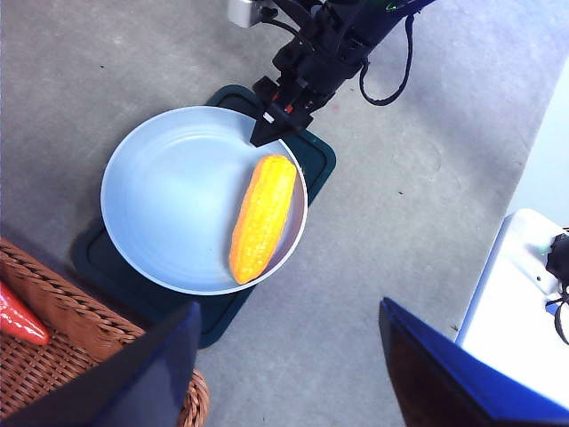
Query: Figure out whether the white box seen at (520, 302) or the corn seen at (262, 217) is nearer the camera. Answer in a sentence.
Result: The corn is nearer the lens.
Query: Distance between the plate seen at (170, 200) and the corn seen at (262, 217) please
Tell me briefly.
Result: Close to 10.6cm.
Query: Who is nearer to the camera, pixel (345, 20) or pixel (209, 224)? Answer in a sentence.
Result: Pretty sure it's pixel (345, 20).
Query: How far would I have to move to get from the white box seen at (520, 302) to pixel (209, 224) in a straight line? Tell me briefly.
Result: About 36.7cm apart.
